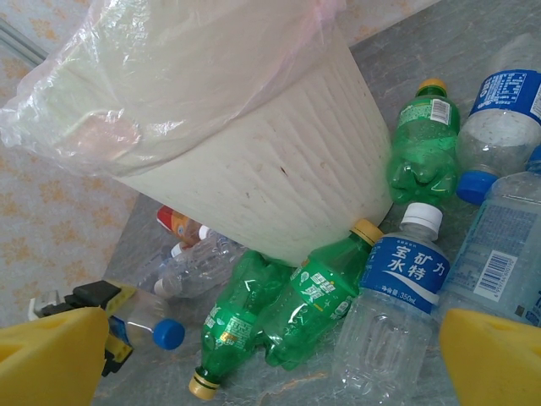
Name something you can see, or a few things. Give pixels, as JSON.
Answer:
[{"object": "clear blue-labelled bottle", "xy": [397, 304]}, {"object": "thin clear liner", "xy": [152, 93]}]

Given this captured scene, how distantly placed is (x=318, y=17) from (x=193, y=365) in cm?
40.8

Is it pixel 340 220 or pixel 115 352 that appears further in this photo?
pixel 115 352

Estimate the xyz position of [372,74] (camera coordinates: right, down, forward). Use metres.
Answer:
(0.147, -0.189, 0.493)

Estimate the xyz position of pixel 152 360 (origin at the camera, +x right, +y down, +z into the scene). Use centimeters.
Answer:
(-17.5, 23.1, 47.2)

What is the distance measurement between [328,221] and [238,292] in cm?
12.7

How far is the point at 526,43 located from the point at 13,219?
2.828 feet

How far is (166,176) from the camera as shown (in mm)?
237

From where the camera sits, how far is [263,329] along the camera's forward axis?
30.8 cm

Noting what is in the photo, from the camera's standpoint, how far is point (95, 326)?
87mm

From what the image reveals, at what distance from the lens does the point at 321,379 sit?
30.9cm

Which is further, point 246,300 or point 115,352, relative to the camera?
point 115,352

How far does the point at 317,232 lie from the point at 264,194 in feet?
0.27

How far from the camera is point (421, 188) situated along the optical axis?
0.29 metres

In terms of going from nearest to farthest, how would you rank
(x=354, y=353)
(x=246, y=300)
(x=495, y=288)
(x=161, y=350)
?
(x=495, y=288) → (x=354, y=353) → (x=246, y=300) → (x=161, y=350)

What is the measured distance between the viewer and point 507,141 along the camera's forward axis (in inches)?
10.58

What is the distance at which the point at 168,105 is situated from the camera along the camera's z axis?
0.18 meters

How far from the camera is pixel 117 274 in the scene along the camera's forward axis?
2.221 ft
